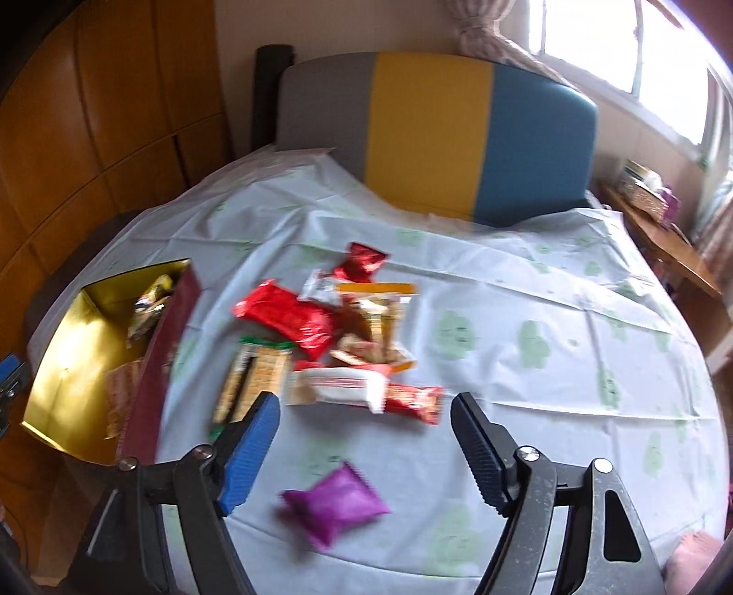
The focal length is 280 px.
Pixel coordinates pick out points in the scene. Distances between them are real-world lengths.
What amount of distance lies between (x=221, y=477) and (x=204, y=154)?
152.2cm

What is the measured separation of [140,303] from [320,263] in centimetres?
24.8

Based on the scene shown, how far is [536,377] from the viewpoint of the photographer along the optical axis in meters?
0.260

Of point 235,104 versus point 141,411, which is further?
point 235,104

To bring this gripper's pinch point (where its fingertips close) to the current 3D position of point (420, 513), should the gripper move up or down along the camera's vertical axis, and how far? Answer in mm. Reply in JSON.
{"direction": "down", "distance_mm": 117}

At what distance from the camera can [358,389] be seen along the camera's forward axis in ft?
0.735

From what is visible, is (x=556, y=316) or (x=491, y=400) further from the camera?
(x=556, y=316)

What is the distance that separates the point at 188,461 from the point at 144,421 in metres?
0.206

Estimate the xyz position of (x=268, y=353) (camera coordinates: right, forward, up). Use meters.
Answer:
(-0.092, 0.259, -0.032)

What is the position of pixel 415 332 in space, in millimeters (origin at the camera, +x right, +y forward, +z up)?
(55, 301, -13)

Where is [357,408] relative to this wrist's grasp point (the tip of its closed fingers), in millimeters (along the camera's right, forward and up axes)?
(-8, 115, -43)

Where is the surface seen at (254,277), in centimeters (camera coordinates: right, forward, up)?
(-14.9, 36.0, 5.8)

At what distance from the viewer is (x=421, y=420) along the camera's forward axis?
238 millimetres

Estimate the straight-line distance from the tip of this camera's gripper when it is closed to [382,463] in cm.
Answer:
11.8

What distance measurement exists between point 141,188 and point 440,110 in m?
1.164

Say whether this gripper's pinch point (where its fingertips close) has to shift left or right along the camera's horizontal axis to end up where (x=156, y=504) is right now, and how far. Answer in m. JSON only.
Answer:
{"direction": "left", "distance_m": 0.062}

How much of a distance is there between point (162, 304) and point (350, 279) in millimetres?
232

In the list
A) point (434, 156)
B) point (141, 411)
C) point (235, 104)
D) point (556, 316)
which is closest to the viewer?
point (141, 411)

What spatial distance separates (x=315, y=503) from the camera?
0.539 ft

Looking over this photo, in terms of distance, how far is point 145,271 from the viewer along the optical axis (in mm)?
315

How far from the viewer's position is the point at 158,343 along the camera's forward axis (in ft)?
0.755

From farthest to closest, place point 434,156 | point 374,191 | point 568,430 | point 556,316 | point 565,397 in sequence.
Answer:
point 374,191
point 434,156
point 556,316
point 565,397
point 568,430

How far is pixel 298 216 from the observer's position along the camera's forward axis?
44.9 cm

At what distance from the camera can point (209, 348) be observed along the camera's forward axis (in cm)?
28.7

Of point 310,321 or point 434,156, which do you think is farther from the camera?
point 434,156

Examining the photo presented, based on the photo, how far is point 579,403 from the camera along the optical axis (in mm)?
235

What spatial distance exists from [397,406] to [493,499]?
176 millimetres
